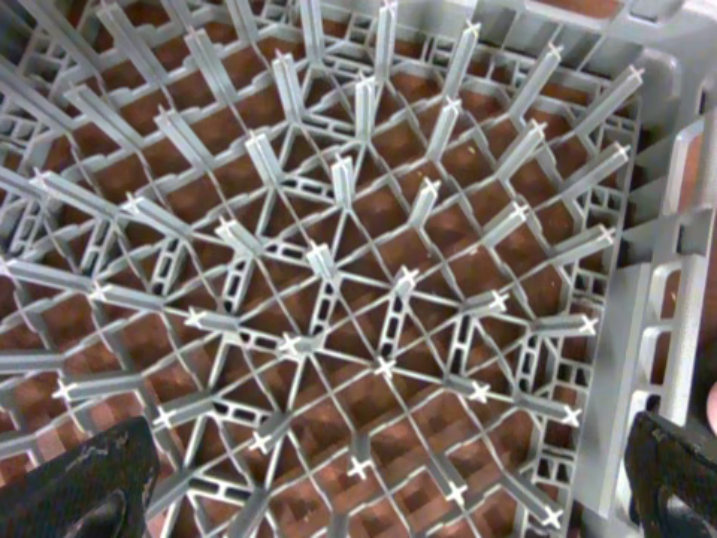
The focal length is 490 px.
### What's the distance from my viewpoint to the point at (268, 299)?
around 34.5 centimetres

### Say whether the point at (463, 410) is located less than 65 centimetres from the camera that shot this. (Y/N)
Y

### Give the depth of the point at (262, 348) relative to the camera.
around 34.2 centimetres

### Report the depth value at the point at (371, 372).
around 34.3 centimetres

